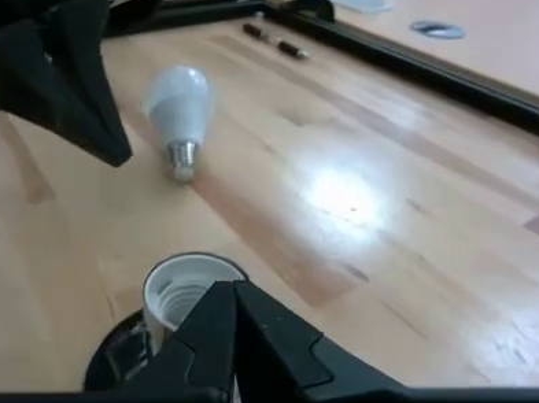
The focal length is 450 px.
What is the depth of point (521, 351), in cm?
23.4
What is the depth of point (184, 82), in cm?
35.2
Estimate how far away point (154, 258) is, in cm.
28.1
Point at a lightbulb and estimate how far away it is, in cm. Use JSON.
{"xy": [180, 102], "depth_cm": 34.7}
